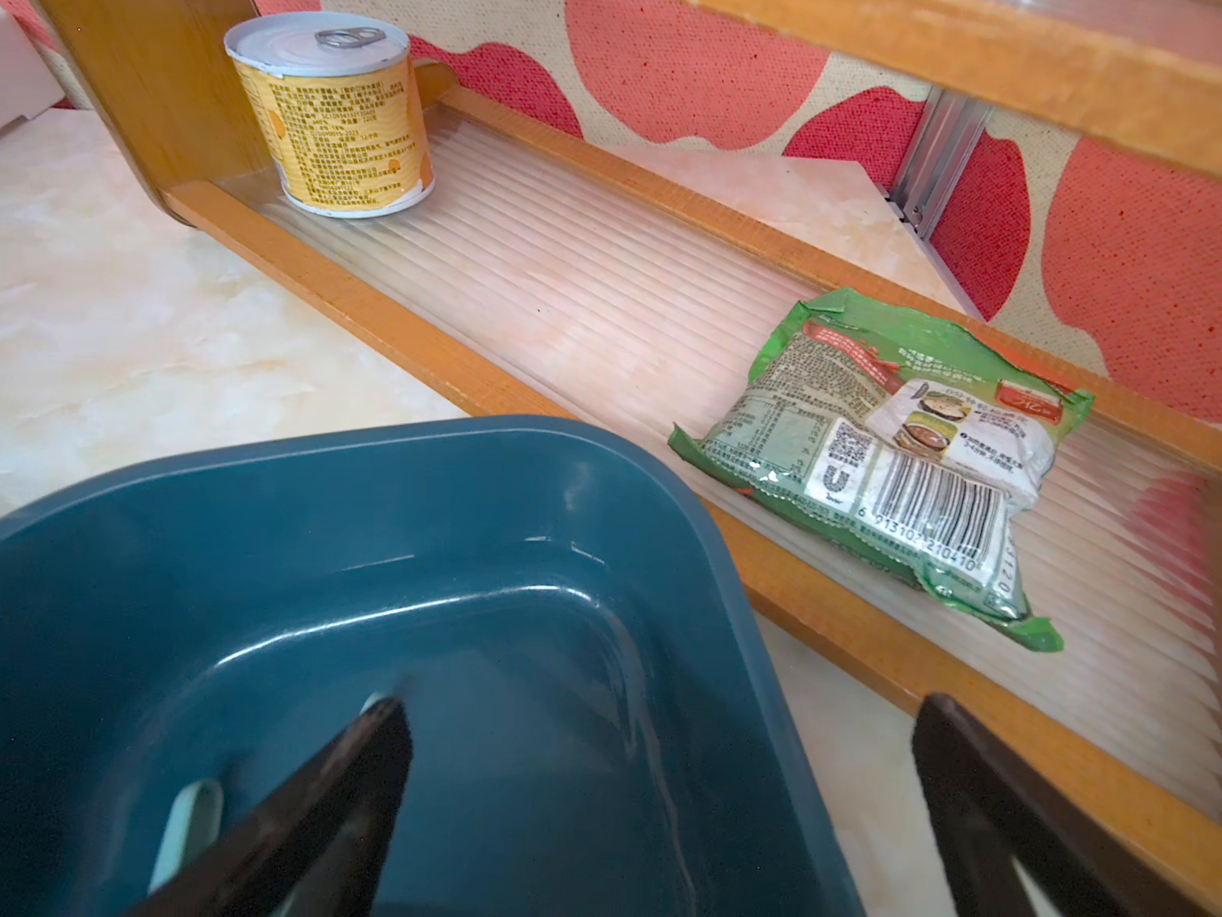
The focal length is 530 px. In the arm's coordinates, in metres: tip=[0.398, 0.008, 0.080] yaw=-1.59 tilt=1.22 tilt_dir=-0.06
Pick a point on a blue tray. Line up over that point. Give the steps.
Blue tray: at (166, 626)
Where the gripper would land: (629, 803)
Error right in the picture: about -0.122 m
Error up in the picture: about 0.028 m
Picture right, in the arm's axes = (cos(yaw), sin(yaw)) = (cos(-1.59), sin(-1.59)) = (-0.019, -1.000)
Picture up, in the arm's axes = (-sin(yaw), cos(yaw)) = (1.000, -0.019)
Move = error right * picture right + error up * picture up = -0.122 * (-0.019, -1.000) + 0.028 * (1.000, -0.019) = (0.030, 0.121) m
New position = tip + move = (0.398, 0.008) + (0.030, 0.121) = (0.428, 0.129) m
Distance to move = sqrt(0.030^2 + 0.121^2) = 0.125 m
Lined up to begin with (within 0.02 m)? 0.125 >= 0.02, so no
